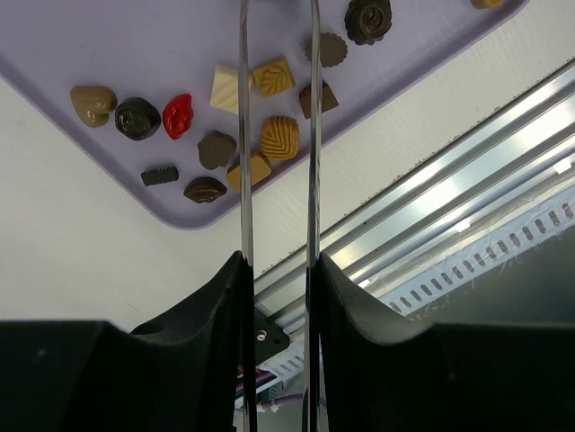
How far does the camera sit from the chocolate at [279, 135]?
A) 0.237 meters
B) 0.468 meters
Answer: A)
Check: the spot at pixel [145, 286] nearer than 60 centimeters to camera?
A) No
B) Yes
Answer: B)
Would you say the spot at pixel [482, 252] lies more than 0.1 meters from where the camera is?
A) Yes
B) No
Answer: A)
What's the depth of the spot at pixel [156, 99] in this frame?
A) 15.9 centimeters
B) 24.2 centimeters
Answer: B)
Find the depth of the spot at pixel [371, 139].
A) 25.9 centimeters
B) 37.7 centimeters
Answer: A)
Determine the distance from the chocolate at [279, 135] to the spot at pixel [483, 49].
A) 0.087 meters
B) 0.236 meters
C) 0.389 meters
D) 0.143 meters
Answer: D)
